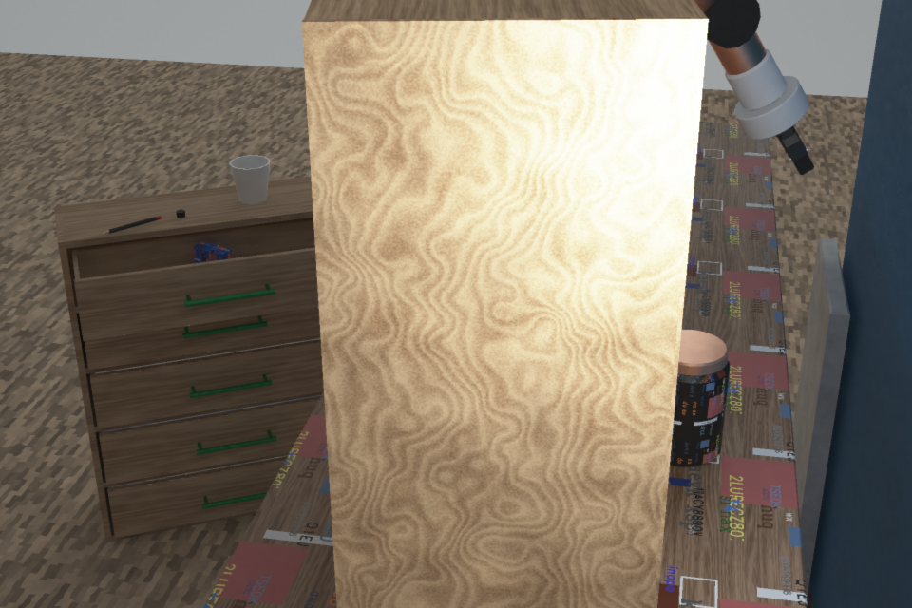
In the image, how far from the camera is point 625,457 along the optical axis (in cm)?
92.7

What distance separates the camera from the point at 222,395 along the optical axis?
2.56 meters

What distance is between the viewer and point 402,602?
987 millimetres

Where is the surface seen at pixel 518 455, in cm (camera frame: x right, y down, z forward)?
(4.6, 11.1, 92.5)

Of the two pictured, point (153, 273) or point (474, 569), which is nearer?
point (474, 569)

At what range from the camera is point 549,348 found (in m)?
0.89

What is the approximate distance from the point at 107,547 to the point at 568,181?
2051mm

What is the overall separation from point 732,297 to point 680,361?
0.44 meters

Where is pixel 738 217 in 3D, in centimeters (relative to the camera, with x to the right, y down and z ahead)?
(43.5, -13.4, 194.4)

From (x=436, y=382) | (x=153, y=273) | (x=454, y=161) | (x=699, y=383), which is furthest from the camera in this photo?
(x=153, y=273)

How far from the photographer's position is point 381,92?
800 millimetres

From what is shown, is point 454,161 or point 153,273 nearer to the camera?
point 454,161

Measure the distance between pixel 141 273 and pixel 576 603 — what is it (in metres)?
1.45

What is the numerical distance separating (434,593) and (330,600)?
0.659 feet

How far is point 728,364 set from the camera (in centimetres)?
131.7

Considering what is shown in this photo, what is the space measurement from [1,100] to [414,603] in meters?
4.86

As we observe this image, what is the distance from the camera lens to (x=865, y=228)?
2166mm

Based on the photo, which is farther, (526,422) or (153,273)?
(153,273)

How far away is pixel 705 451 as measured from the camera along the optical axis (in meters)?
1.33

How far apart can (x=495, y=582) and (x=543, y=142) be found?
0.36 meters

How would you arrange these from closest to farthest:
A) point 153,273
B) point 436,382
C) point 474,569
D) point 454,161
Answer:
point 454,161, point 436,382, point 474,569, point 153,273

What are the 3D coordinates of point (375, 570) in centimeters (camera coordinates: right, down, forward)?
(-6.2, 20.5, 97.2)

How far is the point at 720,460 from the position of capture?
53.22 inches
